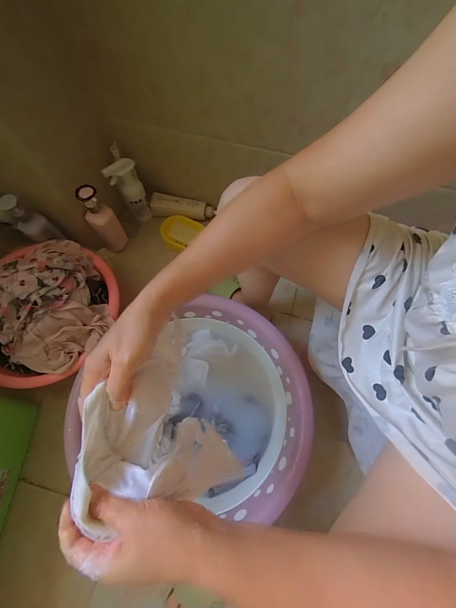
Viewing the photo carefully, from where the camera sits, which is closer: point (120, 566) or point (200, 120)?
point (120, 566)

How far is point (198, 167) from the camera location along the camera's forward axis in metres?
0.784

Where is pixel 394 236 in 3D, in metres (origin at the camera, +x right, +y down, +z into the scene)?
(0.231, -0.094, 0.364)

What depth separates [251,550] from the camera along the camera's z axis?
0.683 feet

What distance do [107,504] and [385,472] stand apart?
0.343 meters

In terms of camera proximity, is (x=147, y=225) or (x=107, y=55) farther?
(x=147, y=225)

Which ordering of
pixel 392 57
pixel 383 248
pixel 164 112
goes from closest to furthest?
pixel 383 248, pixel 392 57, pixel 164 112

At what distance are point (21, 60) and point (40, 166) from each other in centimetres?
22.4

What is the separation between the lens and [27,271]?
0.568m

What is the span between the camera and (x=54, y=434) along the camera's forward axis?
0.697 m

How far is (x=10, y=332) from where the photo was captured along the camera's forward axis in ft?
1.937

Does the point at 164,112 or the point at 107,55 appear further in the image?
the point at 164,112

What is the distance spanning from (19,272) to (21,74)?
46.8 cm

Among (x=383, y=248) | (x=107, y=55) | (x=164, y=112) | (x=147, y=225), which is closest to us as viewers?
(x=383, y=248)

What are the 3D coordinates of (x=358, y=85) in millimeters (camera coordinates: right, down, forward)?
(236, -397, 475)

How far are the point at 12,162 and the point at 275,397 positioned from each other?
2.713 feet

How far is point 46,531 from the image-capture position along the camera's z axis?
0.606 m

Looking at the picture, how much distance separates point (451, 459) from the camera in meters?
0.313

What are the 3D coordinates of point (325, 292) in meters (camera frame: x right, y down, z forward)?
(0.159, -0.019, 0.428)

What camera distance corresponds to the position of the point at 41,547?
595 millimetres

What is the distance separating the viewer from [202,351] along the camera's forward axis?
2.332 ft

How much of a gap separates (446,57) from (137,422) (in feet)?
1.283

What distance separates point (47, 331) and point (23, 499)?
427 millimetres
